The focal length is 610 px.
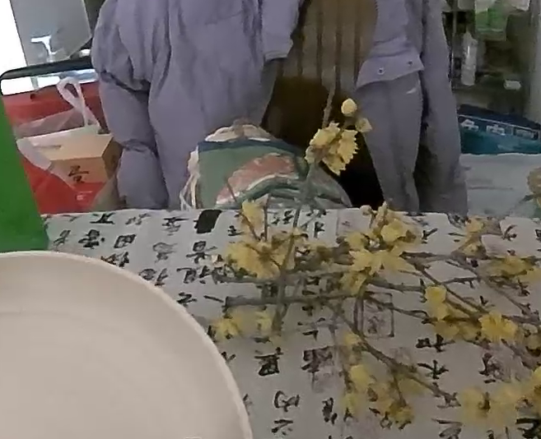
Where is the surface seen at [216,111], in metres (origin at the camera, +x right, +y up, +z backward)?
(-0.089, 0.187, -1.039)

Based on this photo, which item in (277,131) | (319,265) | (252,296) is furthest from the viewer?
(277,131)

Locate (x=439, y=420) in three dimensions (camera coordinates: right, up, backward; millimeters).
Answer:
(106, -122, -356)

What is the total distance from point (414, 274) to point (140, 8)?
0.758m

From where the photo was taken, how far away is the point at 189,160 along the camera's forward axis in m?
0.997

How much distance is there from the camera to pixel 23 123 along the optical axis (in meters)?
1.397

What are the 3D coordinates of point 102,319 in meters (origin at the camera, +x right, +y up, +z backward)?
(-0.057, -0.033, -0.200)

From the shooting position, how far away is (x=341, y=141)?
37.2 cm

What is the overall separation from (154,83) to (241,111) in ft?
0.534

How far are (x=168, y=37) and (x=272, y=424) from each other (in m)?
0.806

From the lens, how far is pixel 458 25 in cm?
183.3

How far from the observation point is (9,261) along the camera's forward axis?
0.671 ft

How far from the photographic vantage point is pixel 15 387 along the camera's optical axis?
19.5 cm

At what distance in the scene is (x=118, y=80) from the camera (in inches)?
42.43

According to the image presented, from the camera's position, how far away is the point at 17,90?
1538 millimetres

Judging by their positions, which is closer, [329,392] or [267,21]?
[329,392]

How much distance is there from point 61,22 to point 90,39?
357mm

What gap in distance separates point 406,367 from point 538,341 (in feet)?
0.328

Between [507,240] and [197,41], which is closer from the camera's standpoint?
[507,240]

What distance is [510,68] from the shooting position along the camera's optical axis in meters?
1.908

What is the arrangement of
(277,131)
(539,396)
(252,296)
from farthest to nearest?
1. (277,131)
2. (252,296)
3. (539,396)

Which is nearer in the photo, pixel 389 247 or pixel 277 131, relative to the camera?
pixel 389 247

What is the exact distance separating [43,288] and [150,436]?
6.8 cm
